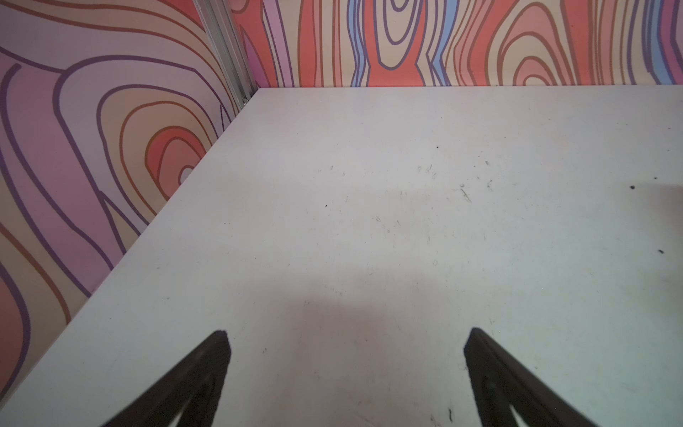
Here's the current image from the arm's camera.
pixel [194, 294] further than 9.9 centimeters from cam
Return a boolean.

True

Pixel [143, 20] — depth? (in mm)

283 millimeters

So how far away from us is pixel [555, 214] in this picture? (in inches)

8.0 inches

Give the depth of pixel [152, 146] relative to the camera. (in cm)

30.4 centimeters

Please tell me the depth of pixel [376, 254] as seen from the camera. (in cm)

19.5 centimeters

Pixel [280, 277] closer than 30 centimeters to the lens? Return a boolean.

True

